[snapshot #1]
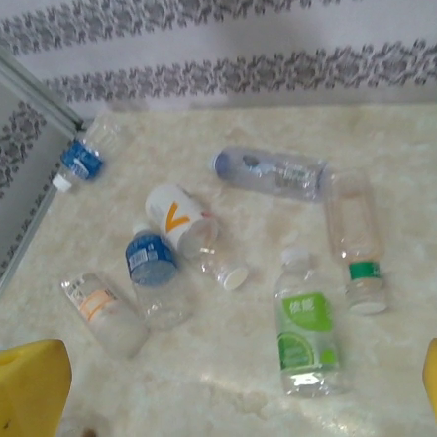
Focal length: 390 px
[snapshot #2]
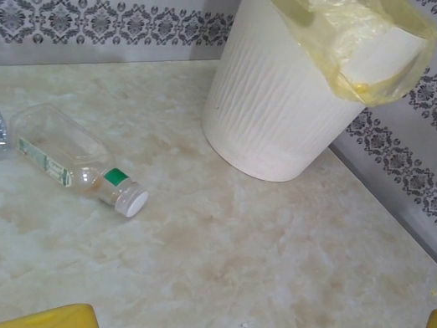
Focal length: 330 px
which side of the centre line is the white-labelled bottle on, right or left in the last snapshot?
Left
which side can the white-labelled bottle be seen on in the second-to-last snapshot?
Right
